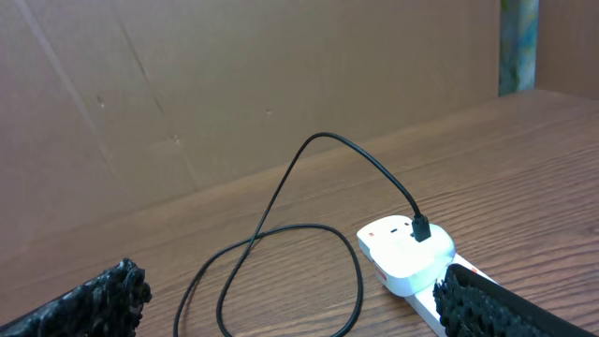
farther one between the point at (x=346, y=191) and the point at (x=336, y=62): the point at (x=336, y=62)
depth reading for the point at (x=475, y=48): 601 mm
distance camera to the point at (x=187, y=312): 352 mm
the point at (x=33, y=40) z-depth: 518 mm
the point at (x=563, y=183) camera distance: 369 mm
